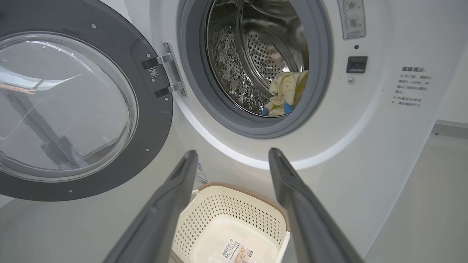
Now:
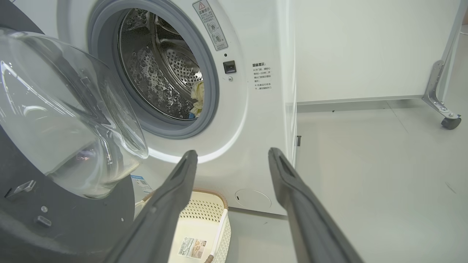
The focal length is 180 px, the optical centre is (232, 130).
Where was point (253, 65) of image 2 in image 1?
[403, 68]
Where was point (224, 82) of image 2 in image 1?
[339, 83]
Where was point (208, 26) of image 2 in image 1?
[343, 4]
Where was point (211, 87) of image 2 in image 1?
[317, 86]
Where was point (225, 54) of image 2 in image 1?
[356, 46]
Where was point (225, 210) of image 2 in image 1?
[288, 233]
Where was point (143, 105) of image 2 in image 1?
[217, 91]
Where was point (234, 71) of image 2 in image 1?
[361, 70]
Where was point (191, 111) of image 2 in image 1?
[265, 106]
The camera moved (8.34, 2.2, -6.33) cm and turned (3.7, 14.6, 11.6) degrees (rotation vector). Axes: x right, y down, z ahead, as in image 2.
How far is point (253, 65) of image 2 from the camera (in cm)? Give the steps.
In image 1: (403, 68)
Lens distortion: too large to triangulate
Depth by eye ≈ 29.6 cm
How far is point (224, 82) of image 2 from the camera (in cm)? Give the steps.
In image 1: (339, 83)
Lens distortion: small
With the camera's turn undone = (339, 83) rotated by (-3.7, -14.6, -11.6) degrees = (274, 85)
Shift in x = 274 - 224 = 50 px
Pixels from centre = 274 - 232 = 42 px
Depth = (focal length * move right - pixels from centre * move ahead) / shift = (180 * 8.34 - 42 * (-6.33)) / 50 = (1501.2 - (-265.86)) / 50 = 1767.06 / 50 = 35.3 cm
